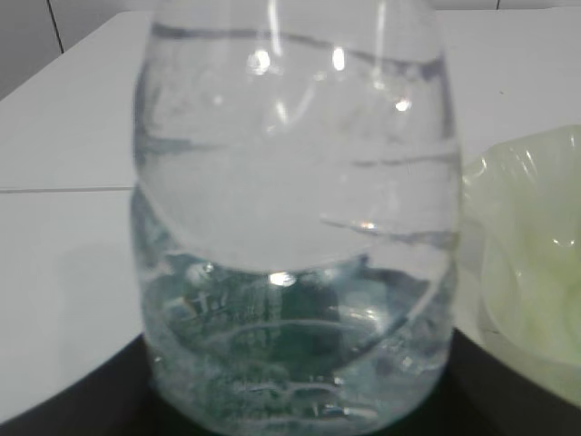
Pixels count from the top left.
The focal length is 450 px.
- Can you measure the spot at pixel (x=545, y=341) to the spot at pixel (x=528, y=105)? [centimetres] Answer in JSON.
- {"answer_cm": 30.4}
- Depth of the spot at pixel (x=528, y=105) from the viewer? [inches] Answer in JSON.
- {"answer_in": 16.8}
